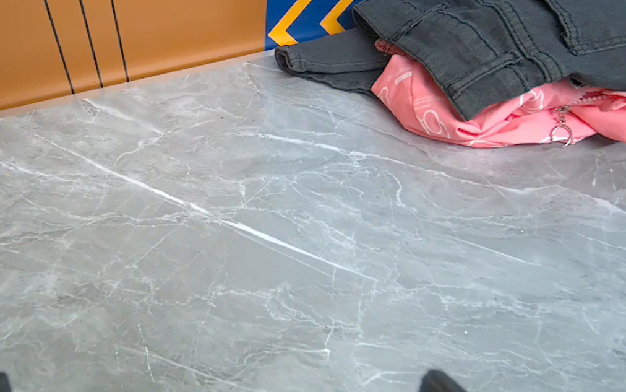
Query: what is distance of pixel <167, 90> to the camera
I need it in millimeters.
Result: ~476 millimeters
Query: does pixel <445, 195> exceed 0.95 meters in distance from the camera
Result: No
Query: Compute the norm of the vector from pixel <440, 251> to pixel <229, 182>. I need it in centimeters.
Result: ~18.8 centimeters
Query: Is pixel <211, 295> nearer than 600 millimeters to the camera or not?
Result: Yes
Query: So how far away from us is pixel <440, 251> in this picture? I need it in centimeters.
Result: ~37.7 centimeters
